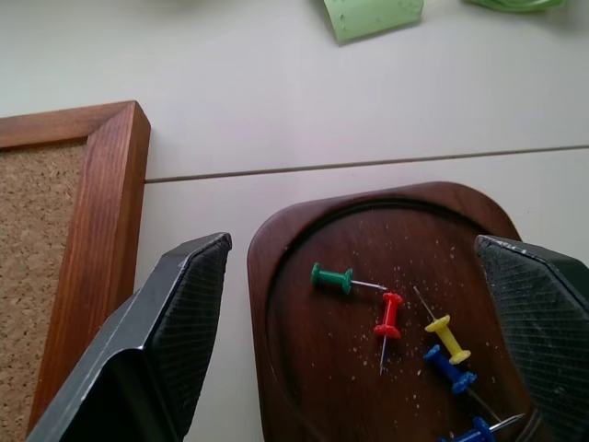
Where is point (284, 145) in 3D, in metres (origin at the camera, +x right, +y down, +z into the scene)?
(-0.002, -0.042, 0.200)

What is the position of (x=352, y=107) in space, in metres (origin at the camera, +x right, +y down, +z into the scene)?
(0.038, -0.068, 0.215)

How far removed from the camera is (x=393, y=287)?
173 mm

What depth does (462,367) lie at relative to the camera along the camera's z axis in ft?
0.512

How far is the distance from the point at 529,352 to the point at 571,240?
125 mm

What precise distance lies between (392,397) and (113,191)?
0.502 ft

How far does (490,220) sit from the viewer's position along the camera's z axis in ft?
0.579

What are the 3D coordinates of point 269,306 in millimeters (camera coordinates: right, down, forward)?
(-9, 39, 165)

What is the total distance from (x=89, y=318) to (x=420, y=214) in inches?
6.21

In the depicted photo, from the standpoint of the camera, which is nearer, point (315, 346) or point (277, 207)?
point (315, 346)

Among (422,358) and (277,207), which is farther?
(277,207)

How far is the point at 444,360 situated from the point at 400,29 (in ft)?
0.702

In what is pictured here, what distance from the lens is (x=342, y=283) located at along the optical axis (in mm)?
169

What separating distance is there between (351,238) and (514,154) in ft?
0.342

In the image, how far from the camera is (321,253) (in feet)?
0.583

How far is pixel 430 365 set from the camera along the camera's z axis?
159 millimetres

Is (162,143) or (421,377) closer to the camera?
(421,377)

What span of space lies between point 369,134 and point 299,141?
40 millimetres

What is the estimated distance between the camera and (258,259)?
171mm

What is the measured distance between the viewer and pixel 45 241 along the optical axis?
0.556 feet

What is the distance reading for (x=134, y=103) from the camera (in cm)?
18.8
